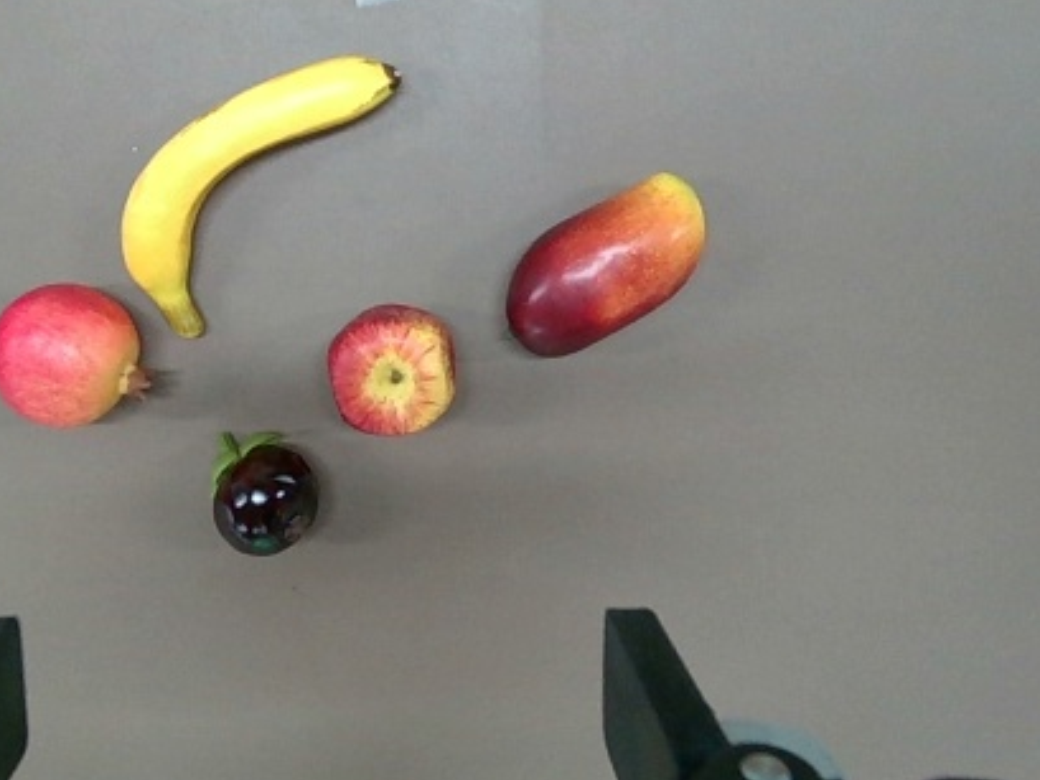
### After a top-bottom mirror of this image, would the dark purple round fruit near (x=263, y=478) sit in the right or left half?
Left

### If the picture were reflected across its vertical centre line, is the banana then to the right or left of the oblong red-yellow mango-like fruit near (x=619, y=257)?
Right

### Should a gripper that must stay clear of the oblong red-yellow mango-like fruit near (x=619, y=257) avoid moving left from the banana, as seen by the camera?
No

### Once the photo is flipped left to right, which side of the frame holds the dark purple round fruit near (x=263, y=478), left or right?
Right

